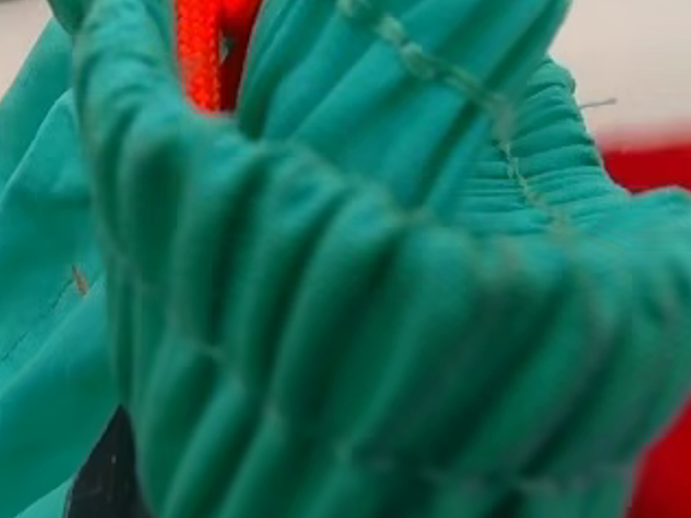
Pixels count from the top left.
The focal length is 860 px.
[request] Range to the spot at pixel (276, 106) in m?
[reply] Approx. 0.064 meters
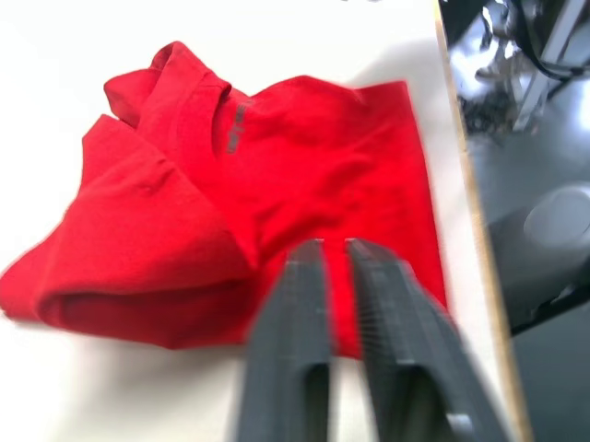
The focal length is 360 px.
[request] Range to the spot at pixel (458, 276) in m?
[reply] Approx. 0.169 meters
